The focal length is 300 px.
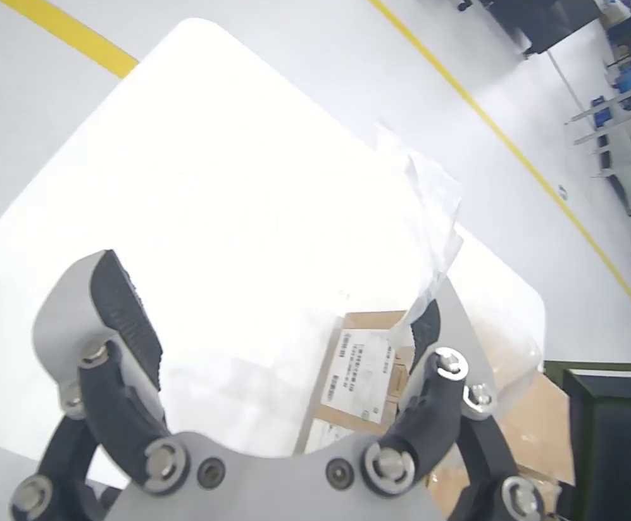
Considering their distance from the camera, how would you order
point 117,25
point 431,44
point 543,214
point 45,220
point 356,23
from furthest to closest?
point 543,214 → point 431,44 → point 356,23 → point 117,25 → point 45,220

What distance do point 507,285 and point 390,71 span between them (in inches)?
60.33

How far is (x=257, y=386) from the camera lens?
0.372m

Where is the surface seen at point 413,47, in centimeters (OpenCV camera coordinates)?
(62.2, -134.4, 193.4)

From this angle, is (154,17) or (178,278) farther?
(154,17)

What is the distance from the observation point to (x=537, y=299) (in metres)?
0.792

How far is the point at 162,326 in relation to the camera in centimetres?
32.3

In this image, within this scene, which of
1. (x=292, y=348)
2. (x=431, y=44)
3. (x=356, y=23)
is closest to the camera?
(x=292, y=348)

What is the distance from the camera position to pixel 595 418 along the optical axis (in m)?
1.241

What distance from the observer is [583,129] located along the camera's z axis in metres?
3.495

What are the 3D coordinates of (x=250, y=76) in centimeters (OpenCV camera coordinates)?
(-9.9, -28.3, 45.0)

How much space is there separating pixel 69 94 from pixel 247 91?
783 mm

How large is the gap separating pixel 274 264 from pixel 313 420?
8.40 inches

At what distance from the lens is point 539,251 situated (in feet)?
7.582

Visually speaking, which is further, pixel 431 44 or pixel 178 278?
pixel 431 44

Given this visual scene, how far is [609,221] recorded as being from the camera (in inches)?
132.44

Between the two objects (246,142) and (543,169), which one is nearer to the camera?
(246,142)

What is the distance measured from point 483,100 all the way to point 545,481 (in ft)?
8.464

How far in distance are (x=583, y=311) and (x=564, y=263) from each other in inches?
17.03

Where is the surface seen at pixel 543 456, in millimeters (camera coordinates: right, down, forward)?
(276, 236, 373)

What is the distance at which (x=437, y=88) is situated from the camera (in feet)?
6.511

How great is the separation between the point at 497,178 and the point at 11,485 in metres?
2.735

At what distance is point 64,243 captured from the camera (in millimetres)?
282
